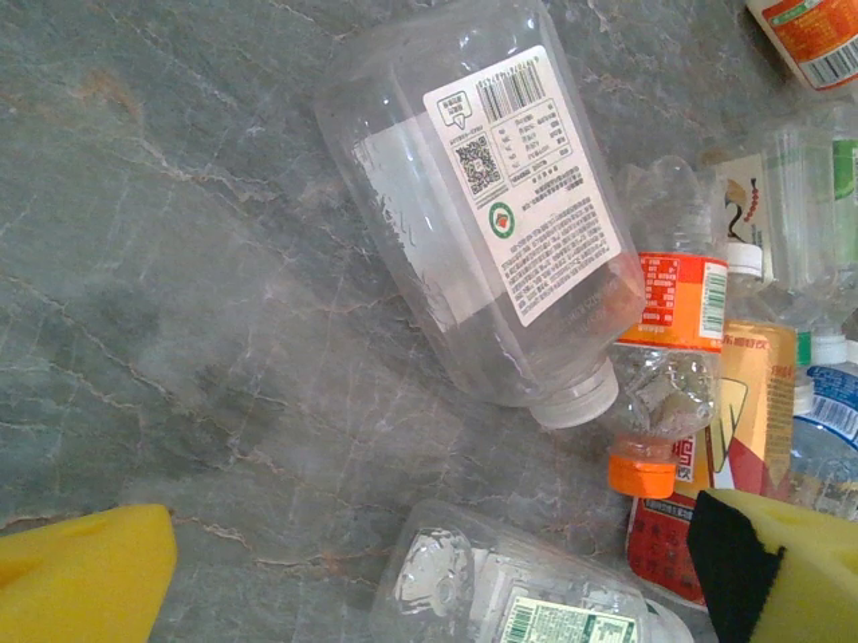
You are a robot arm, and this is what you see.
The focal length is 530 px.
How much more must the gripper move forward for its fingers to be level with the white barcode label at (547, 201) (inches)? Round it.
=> 5 in
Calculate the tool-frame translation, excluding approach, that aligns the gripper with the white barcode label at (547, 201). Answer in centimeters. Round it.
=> right 4 cm / up 3 cm
